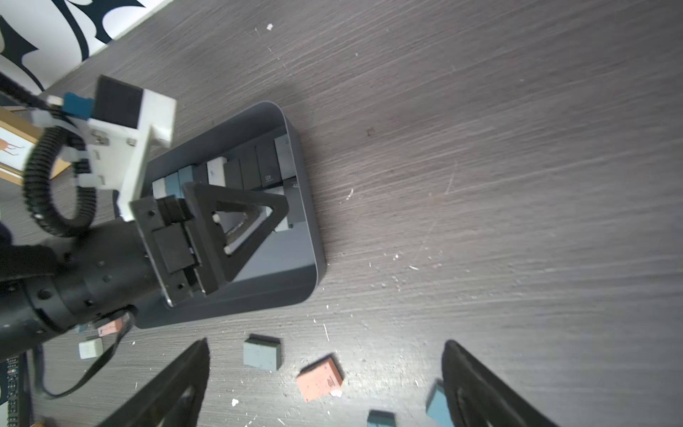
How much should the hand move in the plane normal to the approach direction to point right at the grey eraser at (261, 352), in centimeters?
left: 8.0 cm, down: 16.5 cm
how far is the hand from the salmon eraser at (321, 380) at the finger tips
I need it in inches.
~7.3 in
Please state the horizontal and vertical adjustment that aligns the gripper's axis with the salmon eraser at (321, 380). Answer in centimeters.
left: 1.1 cm, down: 16.3 cm
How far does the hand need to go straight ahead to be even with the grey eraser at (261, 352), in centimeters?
~11.6 cm
